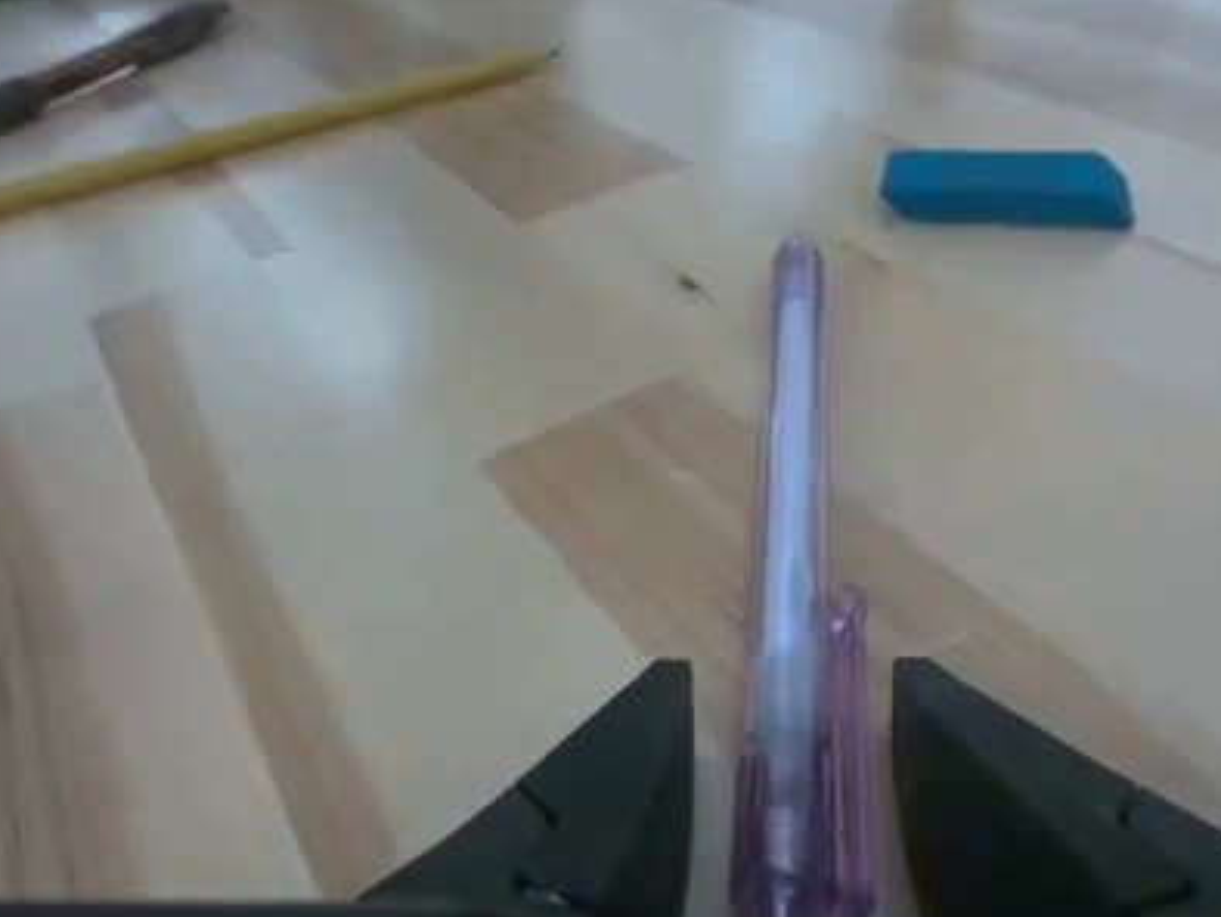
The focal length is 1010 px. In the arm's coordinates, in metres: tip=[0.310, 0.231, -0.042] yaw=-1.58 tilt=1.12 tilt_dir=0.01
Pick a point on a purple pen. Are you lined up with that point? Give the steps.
Purple pen: at (801, 865)
Going straight down, the gripper lands at: (795, 706)
Gap right in the image ≈ -0.001 m
Gap up in the image ≈ -0.018 m
Image right, in the arm's axes = (cos(yaw), sin(yaw)) = (cos(-1.58), sin(-1.58)) = (-0.009, -1.000)
Image up, in the arm's axes = (-sin(yaw), cos(yaw)) = (1.000, -0.009)
Move = gap right * image right + gap up * image up = -0.001 * (-0.009, -1.000) + (-0.018) * (1.000, -0.009) = (-0.018, 0.001) m
Target = tip + move = (0.310, 0.231) + (-0.018, 0.001) = (0.292, 0.232) m
Distance to move = sqrt((-0.018)^2 + 0.001^2) = 0.018 m
Lined up (within 0.02 m)? 0.018 < 0.02, so yes
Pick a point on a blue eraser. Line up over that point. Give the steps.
Blue eraser: at (946, 184)
Going straight down, the gripper lands at: (795, 706)
Gap right in the image ≈ 0.038 m
Gap up in the image ≈ 0.120 m
Image right, in the arm's axes = (cos(yaw), sin(yaw)) = (cos(-1.58), sin(-1.58)) = (-0.009, -1.000)
Image up, in the arm's axes = (-sin(yaw), cos(yaw)) = (1.000, -0.009)
Move = gap right * image right + gap up * image up = 0.038 * (-0.009, -1.000) + 0.120 * (1.000, -0.009) = (0.120, -0.039) m
Target = tip + move = (0.310, 0.231) + (0.120, -0.039) = (0.430, 0.192) m
Distance to move = sqrt(0.120^2 + (-0.039)^2) = 0.126 m
Already lined up (within 0.02 m)? 0.126 >= 0.02, so no
